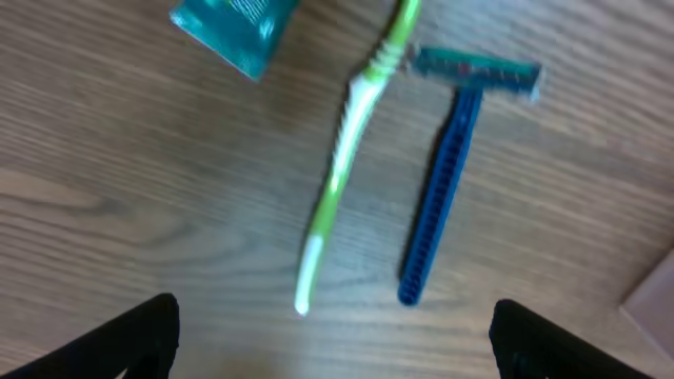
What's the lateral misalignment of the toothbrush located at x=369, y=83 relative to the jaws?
right 12 millimeters
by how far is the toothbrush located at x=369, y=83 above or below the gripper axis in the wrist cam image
up 52 millimeters
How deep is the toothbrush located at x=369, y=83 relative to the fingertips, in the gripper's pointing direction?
62 millimeters
